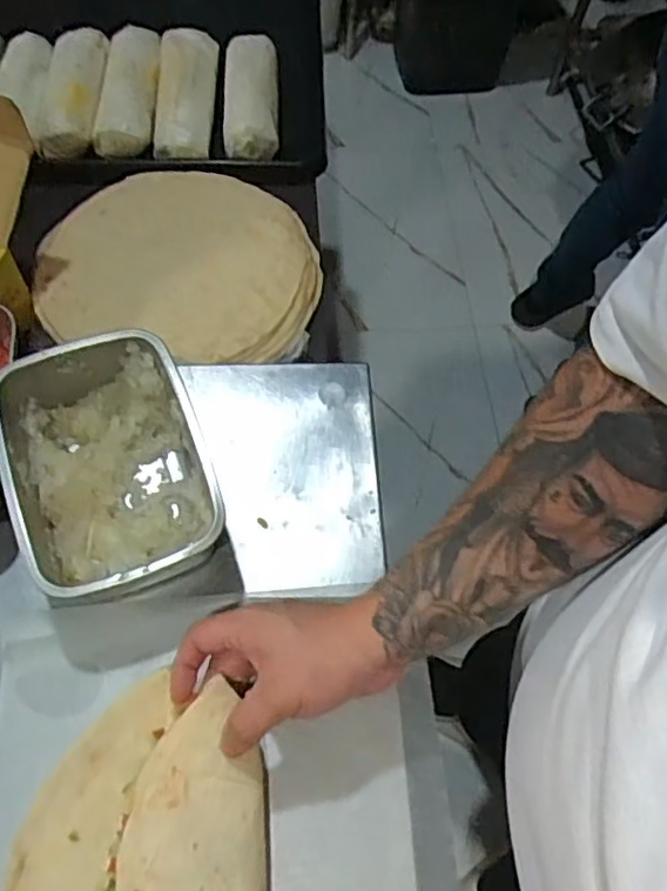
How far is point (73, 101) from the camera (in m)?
0.741
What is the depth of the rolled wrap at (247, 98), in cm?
78.1
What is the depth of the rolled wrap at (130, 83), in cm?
76.9
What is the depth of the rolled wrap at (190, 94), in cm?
77.3
